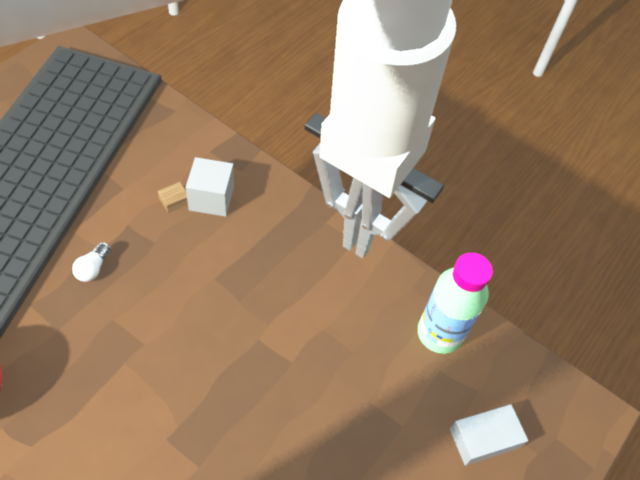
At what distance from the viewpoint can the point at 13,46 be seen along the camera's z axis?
1.92 metres

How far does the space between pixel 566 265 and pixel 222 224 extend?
1188 mm

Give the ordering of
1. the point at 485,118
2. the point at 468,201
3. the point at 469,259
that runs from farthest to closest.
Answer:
the point at 485,118
the point at 468,201
the point at 469,259

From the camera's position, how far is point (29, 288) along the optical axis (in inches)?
25.48

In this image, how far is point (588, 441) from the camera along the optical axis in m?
0.62

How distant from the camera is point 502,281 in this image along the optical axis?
163.1 cm

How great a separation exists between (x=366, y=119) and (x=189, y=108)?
486 mm

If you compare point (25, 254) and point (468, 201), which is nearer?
point (25, 254)

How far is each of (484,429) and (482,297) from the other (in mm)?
115

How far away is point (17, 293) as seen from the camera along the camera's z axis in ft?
2.08

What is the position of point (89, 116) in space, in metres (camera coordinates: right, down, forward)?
(-0.251, -0.134, 0.752)

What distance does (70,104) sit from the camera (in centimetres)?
75.9

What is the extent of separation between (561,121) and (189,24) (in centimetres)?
110.2

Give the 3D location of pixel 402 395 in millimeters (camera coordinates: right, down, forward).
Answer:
(75, 141, 625)

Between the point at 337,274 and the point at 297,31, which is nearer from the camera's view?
the point at 337,274

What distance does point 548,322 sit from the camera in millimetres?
1581

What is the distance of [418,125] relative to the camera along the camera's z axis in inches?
14.04
